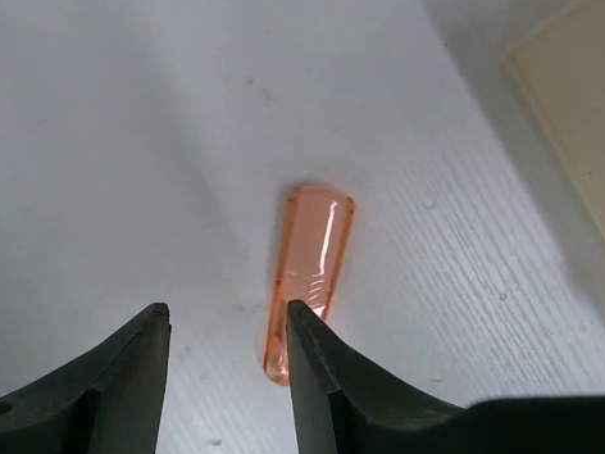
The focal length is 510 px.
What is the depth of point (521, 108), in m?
0.198
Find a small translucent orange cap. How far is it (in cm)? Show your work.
Location: (309, 272)
Edges: (274, 278), (334, 293)
Size in pixels = √((334 − 274)² + (293 − 278)²) = 62 px
True size ≈ 2.5 cm
Distance = focal length × true size / size in pixels = 510 × 2.5 / 62 = 20.6 cm
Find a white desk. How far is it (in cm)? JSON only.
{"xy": [24, 89], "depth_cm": 21.9}
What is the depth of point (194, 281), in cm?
22.0
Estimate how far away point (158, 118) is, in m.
0.214
